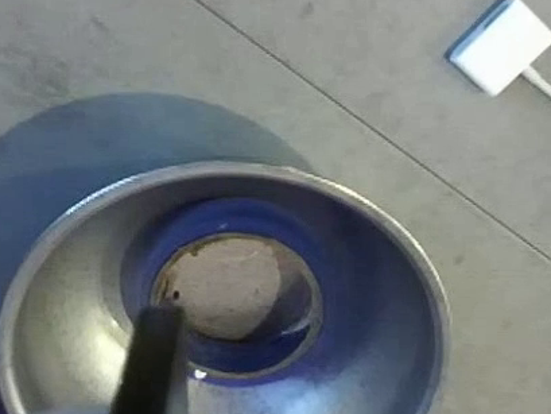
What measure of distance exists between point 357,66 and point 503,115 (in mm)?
72

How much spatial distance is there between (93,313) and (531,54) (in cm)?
23.4

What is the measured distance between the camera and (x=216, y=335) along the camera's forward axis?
0.501 metres

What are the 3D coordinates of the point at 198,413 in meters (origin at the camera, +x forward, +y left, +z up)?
(0.494, 0.039, -0.104)

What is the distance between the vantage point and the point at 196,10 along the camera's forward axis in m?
0.424

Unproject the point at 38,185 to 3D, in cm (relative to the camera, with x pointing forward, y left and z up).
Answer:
(45.9, 11.0, 1.0)

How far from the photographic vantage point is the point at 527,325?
1.683ft

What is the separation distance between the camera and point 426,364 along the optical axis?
44.3cm

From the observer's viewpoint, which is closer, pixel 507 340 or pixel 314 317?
pixel 314 317

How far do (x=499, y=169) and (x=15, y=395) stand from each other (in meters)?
0.243

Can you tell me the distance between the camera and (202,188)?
17.44 inches

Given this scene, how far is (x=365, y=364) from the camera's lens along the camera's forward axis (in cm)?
47.7

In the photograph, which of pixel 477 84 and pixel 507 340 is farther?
pixel 507 340

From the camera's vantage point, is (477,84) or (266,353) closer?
(477,84)

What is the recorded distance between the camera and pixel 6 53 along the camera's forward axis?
42.9cm

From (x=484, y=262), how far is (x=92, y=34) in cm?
21.9

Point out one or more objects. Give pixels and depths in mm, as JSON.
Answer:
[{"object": "blue tape", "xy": [260, 219], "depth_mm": 451}]

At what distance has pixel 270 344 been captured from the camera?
0.494 meters
